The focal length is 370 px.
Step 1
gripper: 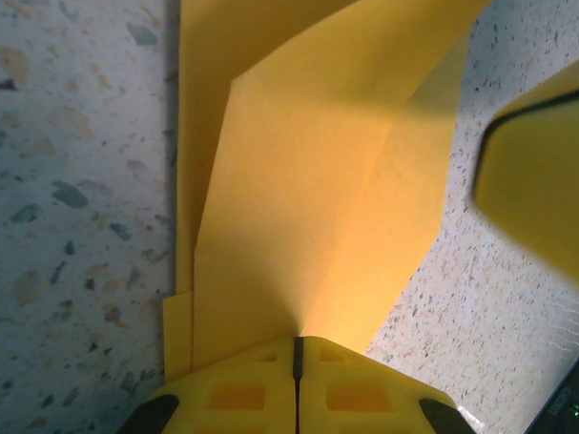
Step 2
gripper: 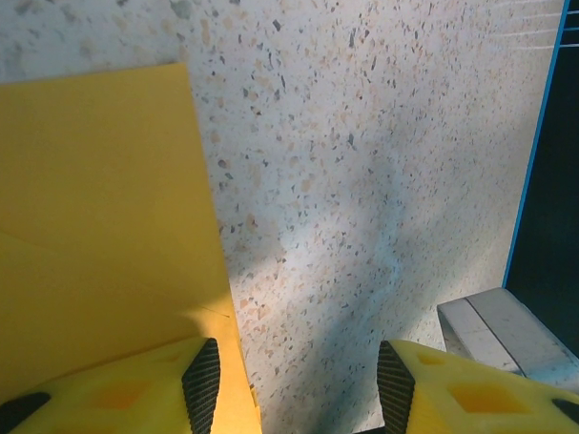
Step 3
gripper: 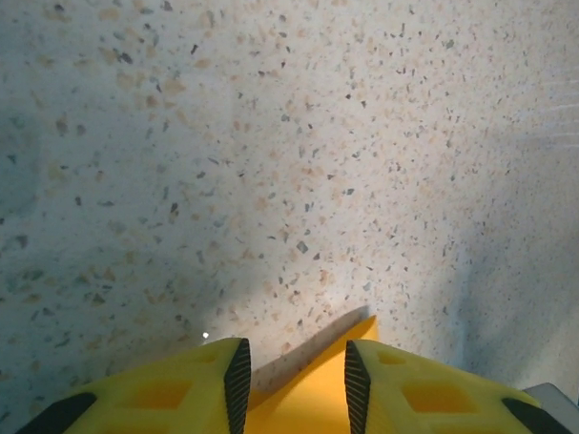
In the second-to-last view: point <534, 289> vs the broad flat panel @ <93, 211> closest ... The broad flat panel @ <93, 211>.
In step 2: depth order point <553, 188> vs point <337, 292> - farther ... Point <553, 188>.
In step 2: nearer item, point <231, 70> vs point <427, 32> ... Point <231, 70>.
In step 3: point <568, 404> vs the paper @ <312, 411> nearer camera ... The paper @ <312, 411>.
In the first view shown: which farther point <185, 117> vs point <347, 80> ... Point <347, 80>.
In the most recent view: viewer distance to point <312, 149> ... 11.7 cm.
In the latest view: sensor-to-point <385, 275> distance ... 15.2 cm.
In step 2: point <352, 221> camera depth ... 14.4 cm.
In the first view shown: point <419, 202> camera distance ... 11.6 cm.
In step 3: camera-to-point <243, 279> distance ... 10.5 cm.
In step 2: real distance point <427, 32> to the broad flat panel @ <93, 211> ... 15.2 cm.
